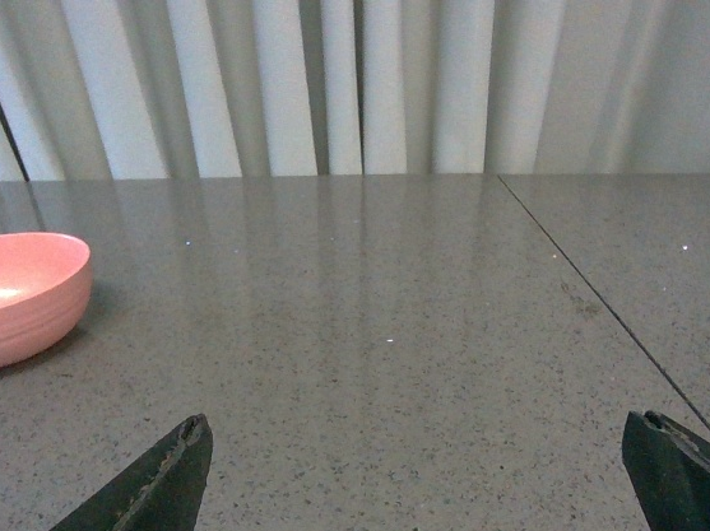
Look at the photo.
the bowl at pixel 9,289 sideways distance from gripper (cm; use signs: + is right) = -27.4
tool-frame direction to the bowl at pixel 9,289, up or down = down
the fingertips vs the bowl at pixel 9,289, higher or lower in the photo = lower
